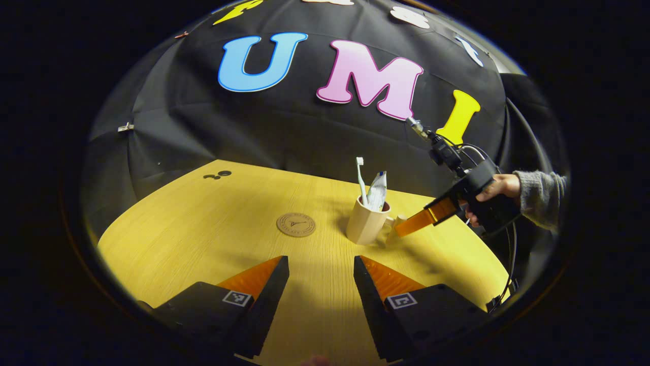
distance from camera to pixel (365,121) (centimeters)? 51.9 cm
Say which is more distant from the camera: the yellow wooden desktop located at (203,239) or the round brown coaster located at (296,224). the round brown coaster
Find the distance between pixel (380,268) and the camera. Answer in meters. 0.120 m
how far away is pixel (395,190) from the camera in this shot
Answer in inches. 27.4 in
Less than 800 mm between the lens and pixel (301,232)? yes
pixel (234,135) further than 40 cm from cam yes
